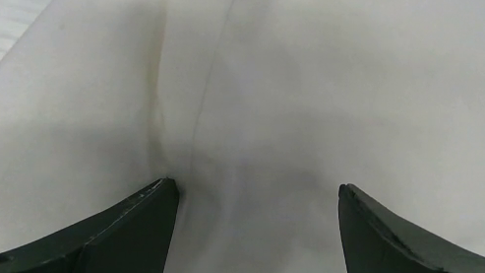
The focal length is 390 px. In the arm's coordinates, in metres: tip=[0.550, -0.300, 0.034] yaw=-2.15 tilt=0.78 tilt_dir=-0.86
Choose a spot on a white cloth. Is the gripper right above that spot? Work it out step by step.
White cloth: at (265, 55)
Where the gripper would land: (251, 185)
Error right in the image ≈ 0.006 m
Error up in the image ≈ 0.052 m
Image right, in the arm's axes = (cos(yaw), sin(yaw)) = (cos(-2.15), sin(-2.15)) = (-0.547, -0.837)
Image up, in the arm's axes = (-sin(yaw), cos(yaw)) = (0.837, -0.547)
Move = error right * image right + error up * image up = 0.006 * (-0.547, -0.837) + 0.052 * (0.837, -0.547) = (0.040, -0.033) m
New position = tip + move = (0.550, -0.300) + (0.040, -0.033) = (0.590, -0.333) m
Length of the move = sqrt(0.040^2 + (-0.033)^2) = 0.052 m
Lined up (within 0.02 m)? 0.052 >= 0.02, so no
